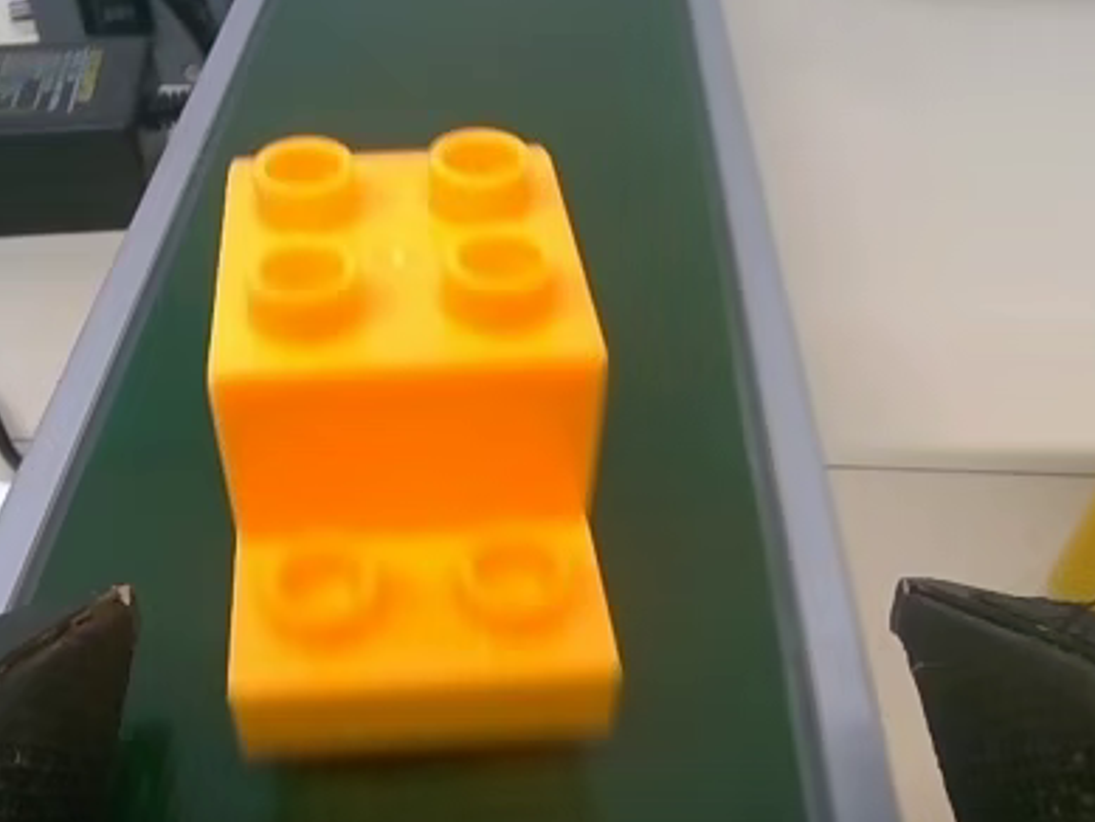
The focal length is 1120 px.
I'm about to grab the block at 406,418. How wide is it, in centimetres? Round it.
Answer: 3
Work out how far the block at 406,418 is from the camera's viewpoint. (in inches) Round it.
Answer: 4
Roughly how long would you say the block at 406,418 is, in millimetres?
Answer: 56
